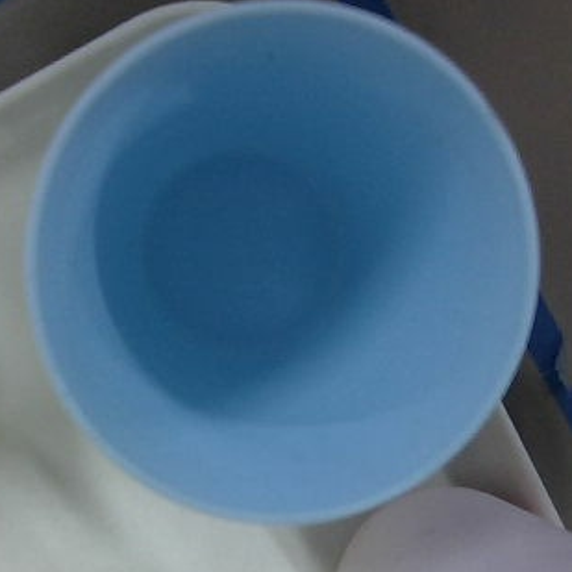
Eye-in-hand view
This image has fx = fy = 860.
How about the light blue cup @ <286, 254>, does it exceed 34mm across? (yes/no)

yes

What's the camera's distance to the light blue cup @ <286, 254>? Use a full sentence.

The light blue cup @ <286, 254> appears at a camera distance of 200mm.

